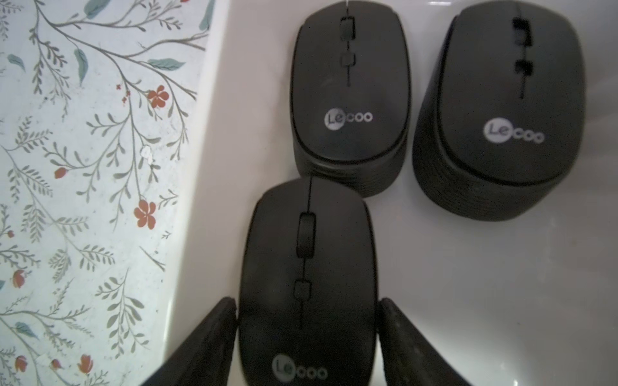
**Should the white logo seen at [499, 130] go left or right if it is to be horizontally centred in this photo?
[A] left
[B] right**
A

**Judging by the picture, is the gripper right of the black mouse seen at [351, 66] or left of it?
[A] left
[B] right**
A

